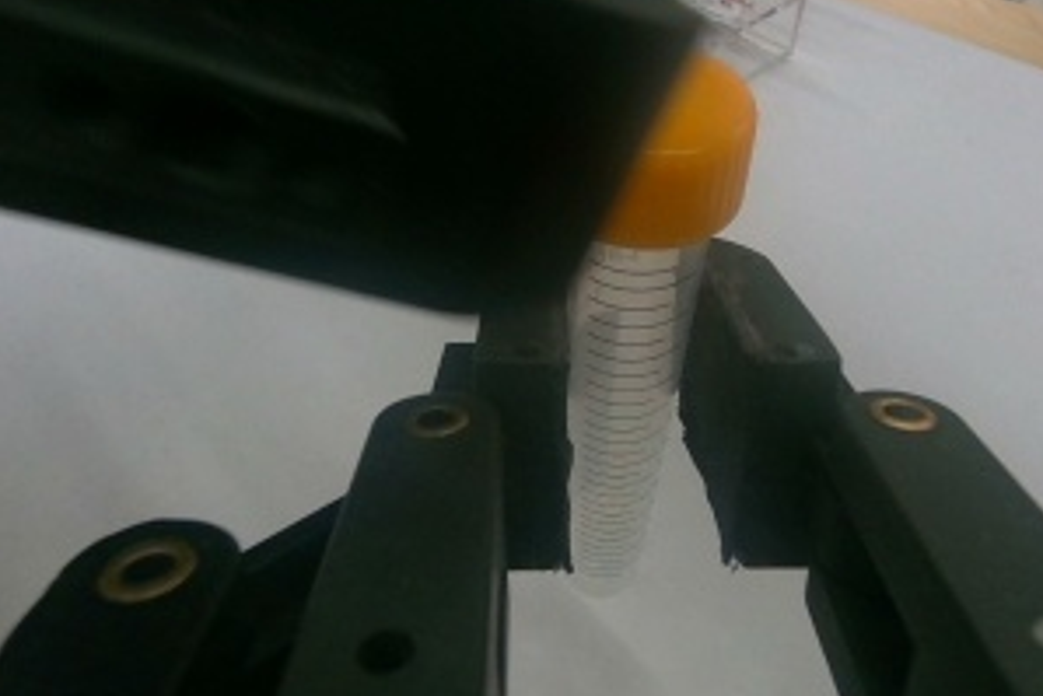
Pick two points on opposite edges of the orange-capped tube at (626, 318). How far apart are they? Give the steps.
Real span ≈ 1.3 cm
Endpoints: (571, 302), (685, 335)
Span in the image = √((685 − 571)² + (335 − 302)²) = 119 px
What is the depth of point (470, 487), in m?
0.063
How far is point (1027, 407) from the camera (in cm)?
21.2
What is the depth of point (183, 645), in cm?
5.1
